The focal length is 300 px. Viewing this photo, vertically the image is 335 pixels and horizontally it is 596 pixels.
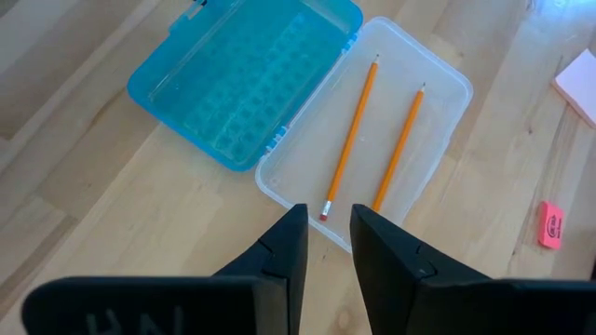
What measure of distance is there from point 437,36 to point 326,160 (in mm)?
212

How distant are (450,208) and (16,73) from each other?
17.36 inches

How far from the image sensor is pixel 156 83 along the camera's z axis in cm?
29.3

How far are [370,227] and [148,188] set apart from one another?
24.6 cm

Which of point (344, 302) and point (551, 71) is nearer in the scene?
point (344, 302)

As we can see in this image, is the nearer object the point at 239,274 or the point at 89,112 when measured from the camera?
the point at 239,274

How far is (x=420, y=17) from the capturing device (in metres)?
0.361

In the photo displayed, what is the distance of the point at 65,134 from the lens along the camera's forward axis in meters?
0.272

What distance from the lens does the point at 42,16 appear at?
0.292m

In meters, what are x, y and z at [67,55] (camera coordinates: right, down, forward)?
(-0.225, -0.112, 0.288)

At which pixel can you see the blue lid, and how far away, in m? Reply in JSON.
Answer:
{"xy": [242, 84], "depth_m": 0.305}

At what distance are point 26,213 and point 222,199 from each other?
6.41 inches

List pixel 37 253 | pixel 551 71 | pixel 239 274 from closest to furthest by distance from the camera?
pixel 239 274 < pixel 37 253 < pixel 551 71

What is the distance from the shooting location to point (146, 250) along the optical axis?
26.2 cm

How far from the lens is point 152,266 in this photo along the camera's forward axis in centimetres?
26.0

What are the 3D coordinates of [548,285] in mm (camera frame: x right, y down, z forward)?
(29, 13, 35)

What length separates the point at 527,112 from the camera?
35.6 centimetres

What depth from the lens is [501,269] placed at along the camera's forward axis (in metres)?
0.308
